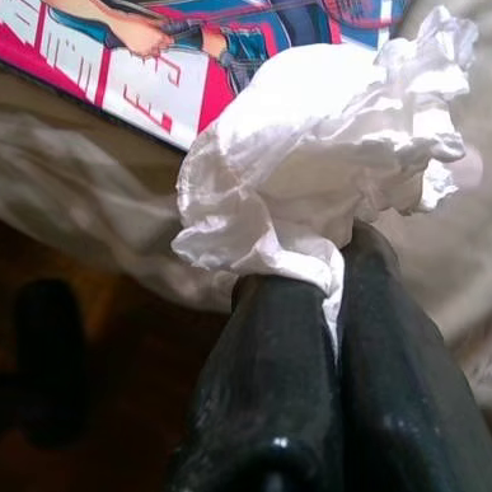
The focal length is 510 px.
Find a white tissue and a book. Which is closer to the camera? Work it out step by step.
White tissue: pixel (340, 136), depth ~ 7.4 cm
Book: pixel (146, 19), depth ~ 21.7 cm
Compare the depths: 7.4 < 21.7
Answer: white tissue
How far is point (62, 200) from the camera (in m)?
0.243
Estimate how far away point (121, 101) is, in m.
0.215
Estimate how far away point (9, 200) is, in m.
0.252
